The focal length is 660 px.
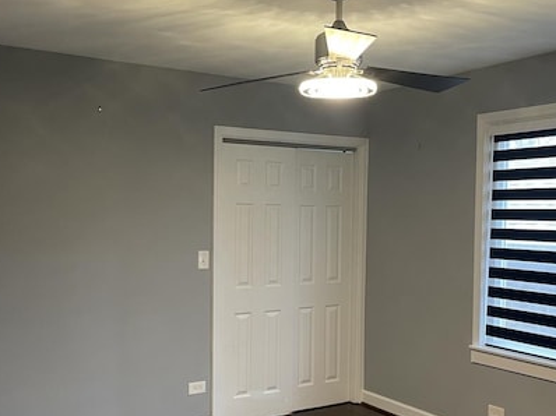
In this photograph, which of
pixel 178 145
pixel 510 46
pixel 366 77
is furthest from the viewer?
pixel 178 145

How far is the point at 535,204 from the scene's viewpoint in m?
3.98

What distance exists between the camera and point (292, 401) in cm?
497

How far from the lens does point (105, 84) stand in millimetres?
4165

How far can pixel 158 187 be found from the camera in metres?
4.35

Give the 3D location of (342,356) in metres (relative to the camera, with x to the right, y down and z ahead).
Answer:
(0.53, 1.20, 5.24)

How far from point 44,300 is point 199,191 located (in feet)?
4.02

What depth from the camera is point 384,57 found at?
13.0 feet

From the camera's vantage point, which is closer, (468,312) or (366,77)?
(366,77)

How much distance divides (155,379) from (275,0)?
2.60 m

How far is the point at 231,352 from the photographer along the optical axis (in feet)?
15.4

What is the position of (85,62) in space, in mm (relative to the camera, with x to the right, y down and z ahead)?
(-1180, -895, 4107)

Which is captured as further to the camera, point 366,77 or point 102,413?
point 102,413

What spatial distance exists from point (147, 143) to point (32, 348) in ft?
4.78

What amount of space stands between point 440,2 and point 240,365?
292 cm

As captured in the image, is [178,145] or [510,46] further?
[178,145]

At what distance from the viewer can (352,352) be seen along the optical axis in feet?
17.2

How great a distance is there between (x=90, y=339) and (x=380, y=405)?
7.51 ft

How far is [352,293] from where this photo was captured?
17.3 feet

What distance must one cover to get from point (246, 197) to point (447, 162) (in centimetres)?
144

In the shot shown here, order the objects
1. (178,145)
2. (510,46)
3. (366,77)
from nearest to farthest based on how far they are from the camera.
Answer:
(366,77), (510,46), (178,145)

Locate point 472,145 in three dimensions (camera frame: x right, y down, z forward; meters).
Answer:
(1.29, -0.41, 4.33)

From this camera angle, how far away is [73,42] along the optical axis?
148 inches
